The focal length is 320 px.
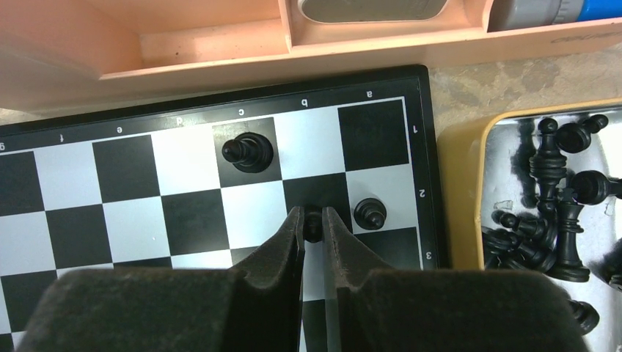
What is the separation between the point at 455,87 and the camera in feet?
0.552

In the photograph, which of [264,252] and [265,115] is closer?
[264,252]

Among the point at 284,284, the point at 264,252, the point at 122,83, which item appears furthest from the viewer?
the point at 122,83

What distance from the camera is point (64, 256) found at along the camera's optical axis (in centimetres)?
16.6

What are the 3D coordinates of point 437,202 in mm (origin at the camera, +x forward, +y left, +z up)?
(157, -59, -10)

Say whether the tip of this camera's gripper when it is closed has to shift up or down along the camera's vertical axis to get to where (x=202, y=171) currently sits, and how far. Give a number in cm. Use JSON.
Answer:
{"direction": "up", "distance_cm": 2.0}

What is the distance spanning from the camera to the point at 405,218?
15.8 cm

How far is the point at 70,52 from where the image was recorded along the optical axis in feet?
0.377

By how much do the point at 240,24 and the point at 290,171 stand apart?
0.077m

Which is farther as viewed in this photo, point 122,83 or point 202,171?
point 202,171

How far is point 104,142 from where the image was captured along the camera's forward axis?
6.31 inches

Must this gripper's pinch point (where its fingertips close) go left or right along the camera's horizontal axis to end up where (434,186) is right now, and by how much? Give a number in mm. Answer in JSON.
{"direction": "right", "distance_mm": 59}

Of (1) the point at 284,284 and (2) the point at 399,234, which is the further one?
(2) the point at 399,234

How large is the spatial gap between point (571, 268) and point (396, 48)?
13.6 cm

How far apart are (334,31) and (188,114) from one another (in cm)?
8.1

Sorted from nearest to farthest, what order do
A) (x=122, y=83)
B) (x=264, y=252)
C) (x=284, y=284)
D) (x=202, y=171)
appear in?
(x=284, y=284), (x=264, y=252), (x=122, y=83), (x=202, y=171)

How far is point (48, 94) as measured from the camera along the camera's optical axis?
5.69 inches

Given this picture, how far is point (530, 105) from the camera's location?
16.7 cm

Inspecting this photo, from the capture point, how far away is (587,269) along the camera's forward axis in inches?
6.05

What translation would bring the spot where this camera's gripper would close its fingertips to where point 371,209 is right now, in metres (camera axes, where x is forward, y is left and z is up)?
(0.001, -0.027, 0.002)

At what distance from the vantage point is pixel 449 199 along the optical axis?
0.152 meters

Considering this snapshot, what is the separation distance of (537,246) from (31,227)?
26.3cm

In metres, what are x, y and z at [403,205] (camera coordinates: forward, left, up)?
(0.157, -0.042, -0.012)

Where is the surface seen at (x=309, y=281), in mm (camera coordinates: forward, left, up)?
(162, 4, -51)

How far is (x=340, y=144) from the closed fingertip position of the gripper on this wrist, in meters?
0.036

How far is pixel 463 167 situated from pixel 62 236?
0.200m

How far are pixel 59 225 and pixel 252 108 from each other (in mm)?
119
